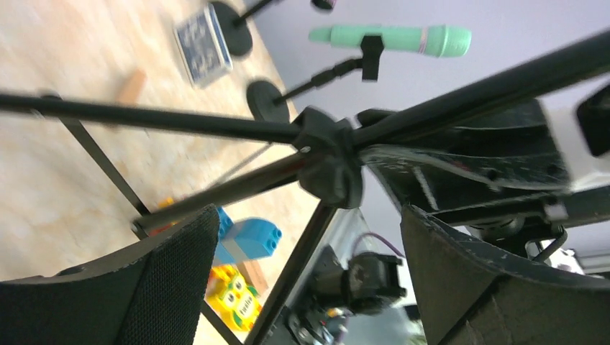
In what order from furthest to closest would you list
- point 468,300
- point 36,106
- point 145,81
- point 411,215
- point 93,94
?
point 145,81
point 93,94
point 36,106
point 411,215
point 468,300

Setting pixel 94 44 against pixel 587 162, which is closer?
pixel 587 162

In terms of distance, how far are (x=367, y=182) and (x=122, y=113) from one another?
66.3 centimetres

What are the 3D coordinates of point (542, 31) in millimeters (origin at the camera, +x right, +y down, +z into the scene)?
(405, -246, 534)

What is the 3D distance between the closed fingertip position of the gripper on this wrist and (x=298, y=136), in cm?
4.9

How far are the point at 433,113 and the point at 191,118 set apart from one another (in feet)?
0.44

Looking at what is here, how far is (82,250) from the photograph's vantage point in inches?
10.80

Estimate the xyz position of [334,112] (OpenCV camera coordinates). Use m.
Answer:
(0.056, -0.141, 0.730)

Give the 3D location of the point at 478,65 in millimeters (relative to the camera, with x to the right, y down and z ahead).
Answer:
(323, -206, 590)

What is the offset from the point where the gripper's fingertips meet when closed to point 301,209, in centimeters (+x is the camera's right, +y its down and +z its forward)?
(-1.7, 5.1, 44.0)

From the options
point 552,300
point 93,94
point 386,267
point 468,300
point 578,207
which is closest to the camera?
point 552,300

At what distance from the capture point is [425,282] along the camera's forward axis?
117 mm

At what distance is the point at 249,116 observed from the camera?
1.787 feet

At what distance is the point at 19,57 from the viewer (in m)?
0.28

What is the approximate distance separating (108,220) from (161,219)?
2.58 inches

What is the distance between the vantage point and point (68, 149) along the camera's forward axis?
0.946 feet

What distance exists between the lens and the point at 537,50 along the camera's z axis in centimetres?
54.7

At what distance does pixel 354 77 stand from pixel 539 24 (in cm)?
33.7

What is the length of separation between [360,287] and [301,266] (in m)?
0.27

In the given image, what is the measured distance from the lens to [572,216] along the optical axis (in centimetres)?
24.3

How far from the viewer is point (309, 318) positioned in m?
0.50

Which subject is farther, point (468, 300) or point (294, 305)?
point (294, 305)

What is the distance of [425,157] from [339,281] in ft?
1.21

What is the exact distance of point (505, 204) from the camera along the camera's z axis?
20.3cm

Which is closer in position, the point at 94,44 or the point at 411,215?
the point at 411,215

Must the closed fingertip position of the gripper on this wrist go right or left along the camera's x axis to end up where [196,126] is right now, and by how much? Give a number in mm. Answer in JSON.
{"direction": "left", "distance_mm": 65}

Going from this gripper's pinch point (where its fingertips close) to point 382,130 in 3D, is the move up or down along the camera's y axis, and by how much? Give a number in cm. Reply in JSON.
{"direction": "up", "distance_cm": 4.3}
